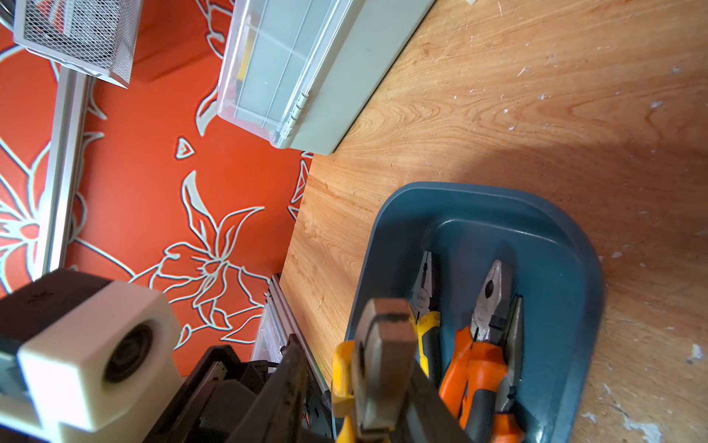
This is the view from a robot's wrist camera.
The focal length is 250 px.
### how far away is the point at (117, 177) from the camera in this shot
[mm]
about 474 millimeters

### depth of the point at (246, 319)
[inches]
about 27 inches

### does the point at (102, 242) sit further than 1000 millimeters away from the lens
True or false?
false

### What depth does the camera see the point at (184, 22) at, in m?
about 0.46 meters

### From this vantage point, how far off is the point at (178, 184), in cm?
about 52 centimeters

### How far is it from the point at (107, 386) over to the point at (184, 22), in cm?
about 59 centimeters

